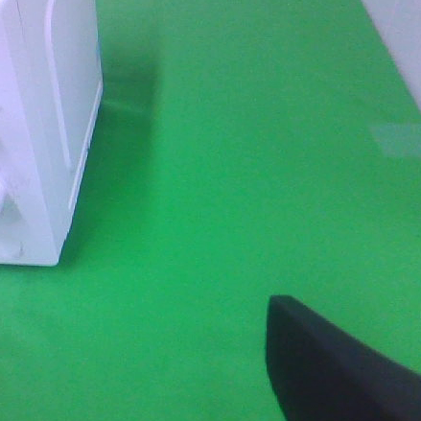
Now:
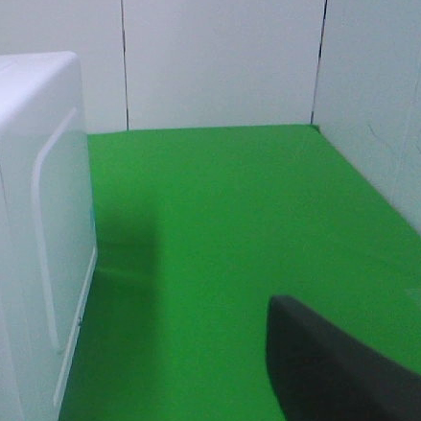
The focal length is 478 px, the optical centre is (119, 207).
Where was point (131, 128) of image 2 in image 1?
out of view
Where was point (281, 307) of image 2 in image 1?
on the gripper
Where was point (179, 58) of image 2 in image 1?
out of view
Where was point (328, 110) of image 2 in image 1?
out of view
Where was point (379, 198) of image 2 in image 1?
[374, 35]
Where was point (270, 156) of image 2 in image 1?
out of view
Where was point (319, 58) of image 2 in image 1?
out of view
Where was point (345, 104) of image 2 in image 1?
out of view
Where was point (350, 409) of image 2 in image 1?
on the gripper
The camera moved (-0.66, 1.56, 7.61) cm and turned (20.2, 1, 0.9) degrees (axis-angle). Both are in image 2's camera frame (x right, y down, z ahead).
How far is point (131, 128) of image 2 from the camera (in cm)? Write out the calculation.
Same point in image 1: out of view, so can't triangulate
Depth ≈ 90.0 cm
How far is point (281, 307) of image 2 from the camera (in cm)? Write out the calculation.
Same point in image 1: it moves with the camera, so can't triangulate
Depth ≈ 11.6 cm
